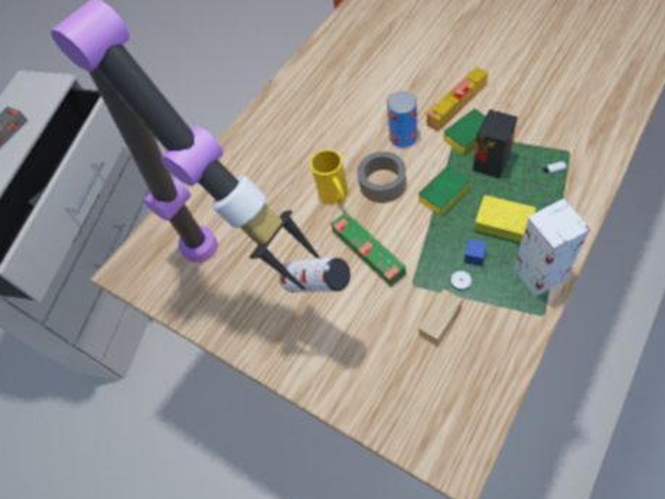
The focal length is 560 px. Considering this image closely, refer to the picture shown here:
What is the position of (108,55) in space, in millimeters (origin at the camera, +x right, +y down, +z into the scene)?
(-266, -232, 685)

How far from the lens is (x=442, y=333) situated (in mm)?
1022

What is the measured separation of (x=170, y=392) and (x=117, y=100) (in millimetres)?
1359

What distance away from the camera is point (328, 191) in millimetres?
1186

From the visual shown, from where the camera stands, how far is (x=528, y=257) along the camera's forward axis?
1.00m

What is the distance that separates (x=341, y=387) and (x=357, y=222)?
33.3 cm

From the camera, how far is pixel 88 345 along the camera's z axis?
1.75m

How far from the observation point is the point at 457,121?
125.7 centimetres

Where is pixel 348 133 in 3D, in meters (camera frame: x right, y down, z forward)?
(0.039, -0.276, 1.326)

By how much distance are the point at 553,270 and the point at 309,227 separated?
0.51m

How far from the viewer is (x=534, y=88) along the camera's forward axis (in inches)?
51.93

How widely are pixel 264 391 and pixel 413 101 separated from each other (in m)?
1.11

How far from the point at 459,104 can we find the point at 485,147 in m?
0.20

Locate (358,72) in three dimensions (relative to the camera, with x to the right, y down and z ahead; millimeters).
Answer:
(68, -453, 1426)

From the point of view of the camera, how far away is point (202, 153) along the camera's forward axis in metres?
0.78

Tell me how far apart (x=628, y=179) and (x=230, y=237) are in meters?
1.63

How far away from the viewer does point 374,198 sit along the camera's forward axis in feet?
3.94

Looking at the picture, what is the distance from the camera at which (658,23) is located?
137.4 centimetres
